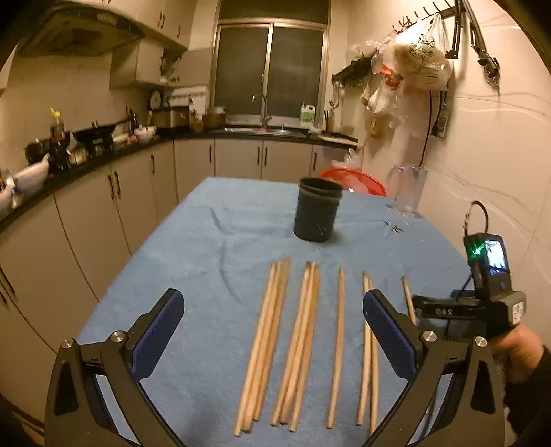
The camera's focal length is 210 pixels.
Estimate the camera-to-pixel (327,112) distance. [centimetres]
176.4 cm.
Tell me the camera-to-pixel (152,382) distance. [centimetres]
13.5 cm.
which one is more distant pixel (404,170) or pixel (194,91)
Pixel (194,91).
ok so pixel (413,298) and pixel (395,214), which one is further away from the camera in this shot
Pixel (395,214).
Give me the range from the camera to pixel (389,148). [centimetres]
95.6 cm.
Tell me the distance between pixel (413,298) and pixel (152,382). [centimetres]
31.7 cm.
